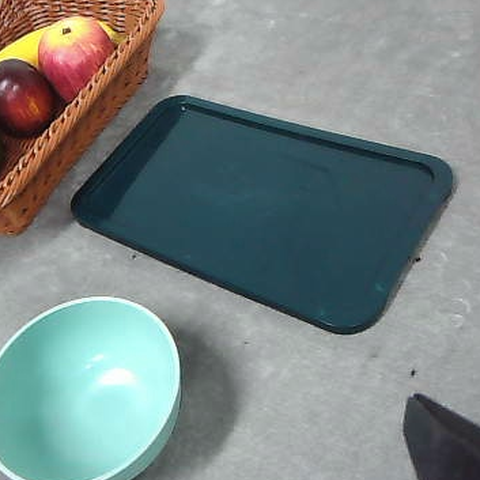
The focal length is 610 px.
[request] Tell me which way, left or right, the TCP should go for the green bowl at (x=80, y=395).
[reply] left
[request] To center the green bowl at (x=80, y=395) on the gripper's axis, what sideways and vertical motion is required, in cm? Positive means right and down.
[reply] -6.5, 15.0
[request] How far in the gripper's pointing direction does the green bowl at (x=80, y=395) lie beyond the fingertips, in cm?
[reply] 24.0
